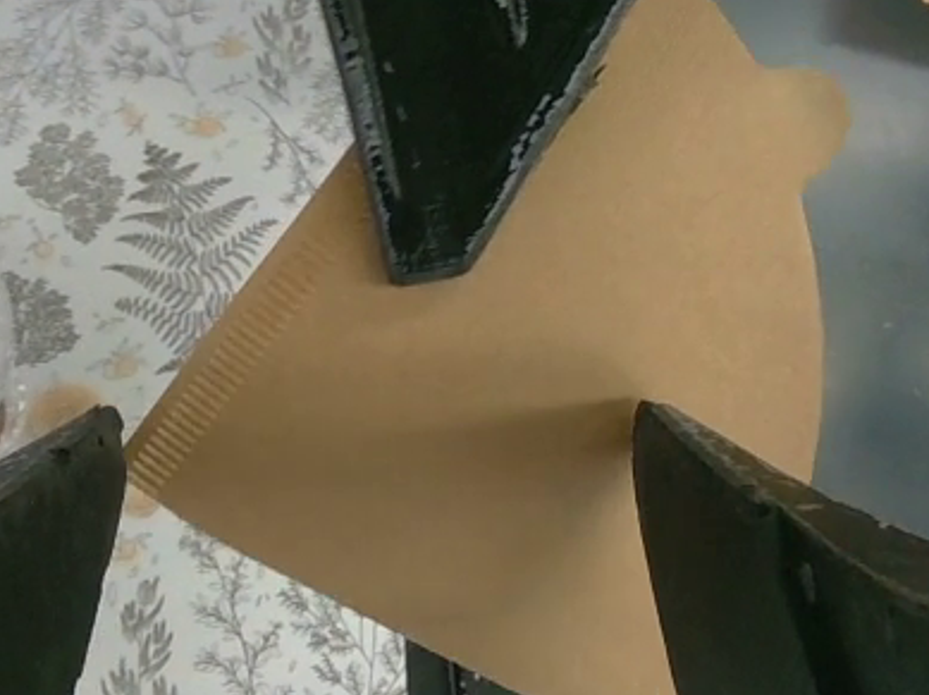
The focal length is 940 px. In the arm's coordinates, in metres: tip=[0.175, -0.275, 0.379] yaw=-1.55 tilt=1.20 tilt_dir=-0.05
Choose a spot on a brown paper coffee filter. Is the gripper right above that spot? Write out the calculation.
Brown paper coffee filter: pixel (411, 450)
Where the gripper would land: (374, 434)
Offset right in the image: about 0.005 m
Offset up in the image: about -0.002 m
Image right, in the arm's axes = (cos(yaw), sin(yaw)) = (cos(-1.55), sin(-1.55)) = (0.021, -1.000)
Image up, in the arm's axes = (-sin(yaw), cos(yaw)) = (1.000, 0.021)
Move = offset right * image right + offset up * image up = 0.005 * (0.021, -1.000) + (-0.002) * (1.000, 0.021) = (-0.002, -0.005) m
Goal = tip + move = (0.175, -0.275) + (-0.002, -0.005) = (0.173, -0.280) m
Distance to move = sqrt((-0.002)^2 + (-0.005)^2) = 0.005 m
Lined up (within 0.02 m)? 0.005 < 0.02, so yes
